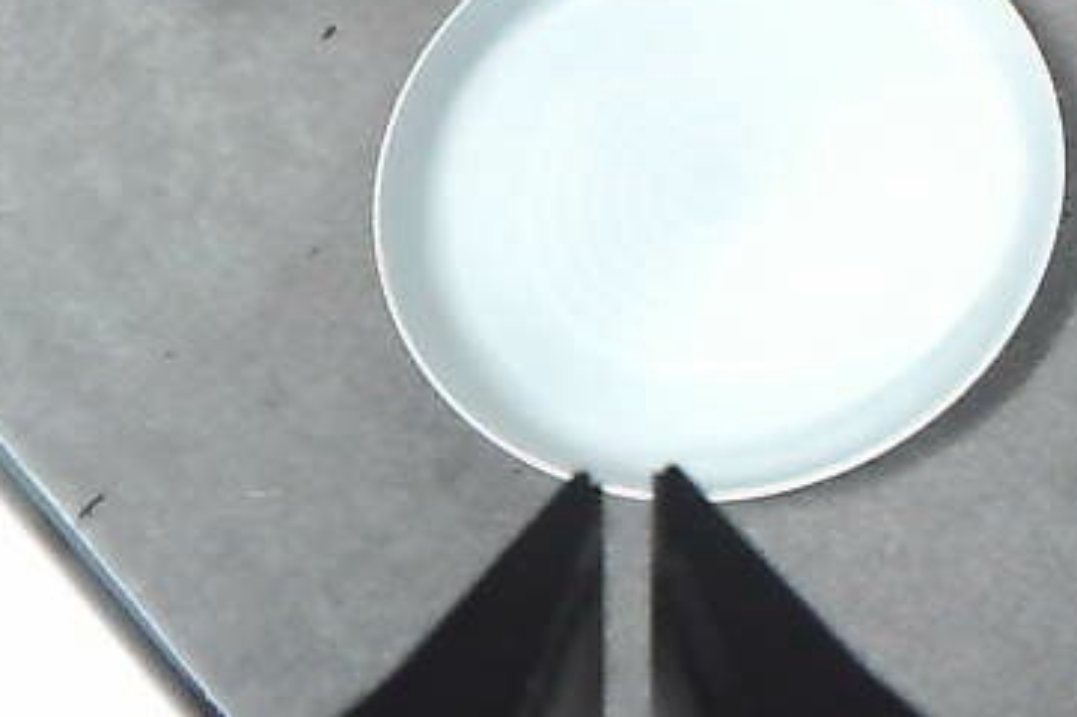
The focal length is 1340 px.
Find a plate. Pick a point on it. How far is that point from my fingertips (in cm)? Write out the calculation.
Where the fingertips would meet: pixel (632, 514), depth ≈ 12.3 cm
Plate: pixel (721, 179), depth ≈ 37.0 cm
Ahead = object depth - fingertip depth = 37.0 - 12.3 = 24.7 cm
Right of the fingertips ≈ 2.7 cm
Down from the fingertips ≈ -3.3 cm
Distance = √(ahead² + right² + down²) = √(24.7² + 2.7² + (-3.3)²) = 25.1 cm
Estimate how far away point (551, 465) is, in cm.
33.2
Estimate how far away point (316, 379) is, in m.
0.37
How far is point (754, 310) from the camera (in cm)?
35.1
